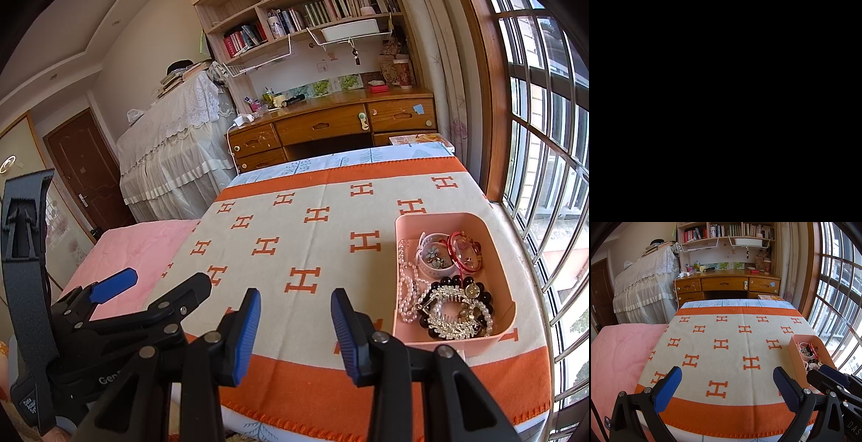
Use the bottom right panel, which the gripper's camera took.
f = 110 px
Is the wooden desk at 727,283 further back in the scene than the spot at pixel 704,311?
Yep
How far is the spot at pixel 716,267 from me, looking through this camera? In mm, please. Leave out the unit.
1392
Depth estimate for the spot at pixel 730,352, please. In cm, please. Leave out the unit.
31.9
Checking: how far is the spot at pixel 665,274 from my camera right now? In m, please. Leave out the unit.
1.046
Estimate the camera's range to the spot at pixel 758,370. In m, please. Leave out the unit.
0.263
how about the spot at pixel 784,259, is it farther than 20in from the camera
Yep
